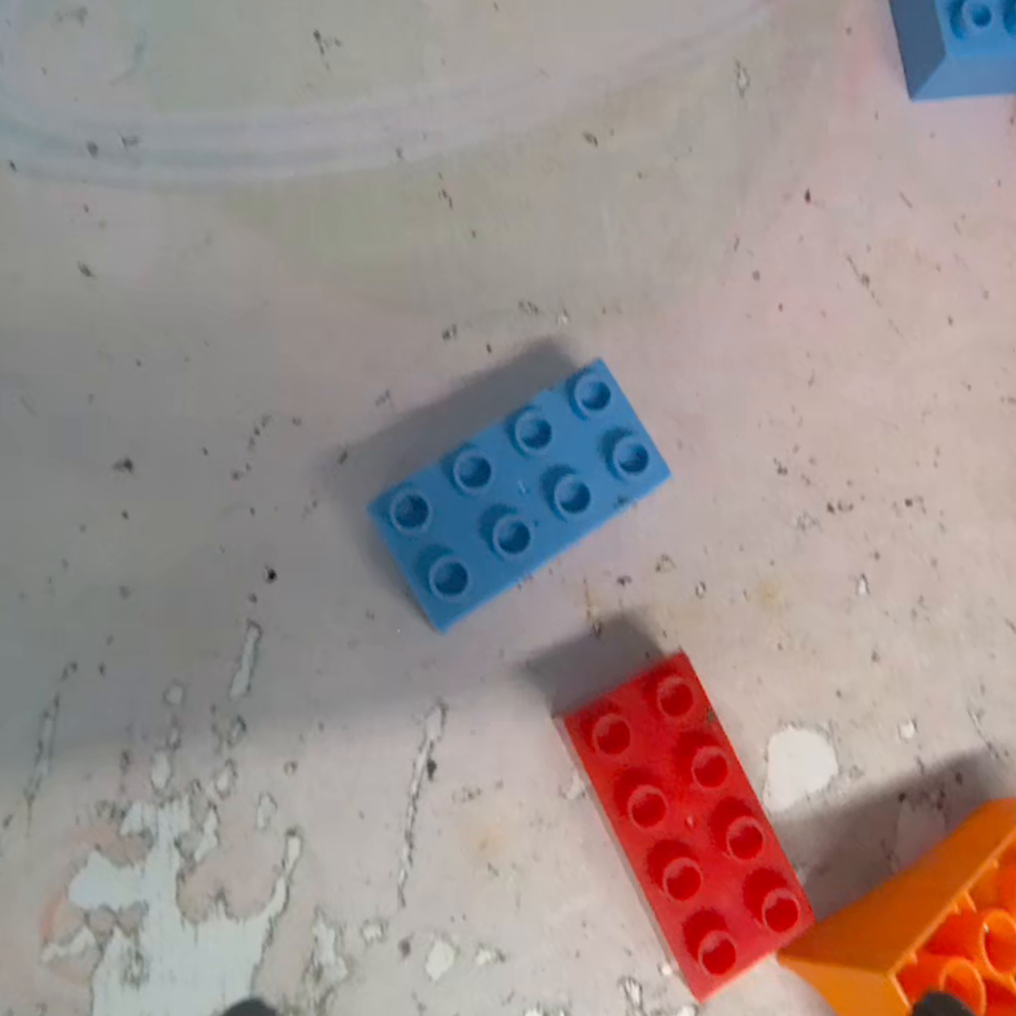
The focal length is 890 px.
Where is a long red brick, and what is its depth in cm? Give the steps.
Location: (685, 824)
Opposite edges: (627, 858), (755, 795)
Apparent span = sqrt((755 - 627)**2 + (858 - 795)**2) = 143 px
Physical span ~ 3.1 cm
Distance from the camera = focal length * physical span / apparent span = 890 * 3.1 / 143 = 19.3 cm
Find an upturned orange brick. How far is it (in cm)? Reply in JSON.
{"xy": [958, 920], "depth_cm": 20.0}
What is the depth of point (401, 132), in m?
0.229
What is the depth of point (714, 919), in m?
0.191
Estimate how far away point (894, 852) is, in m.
0.222
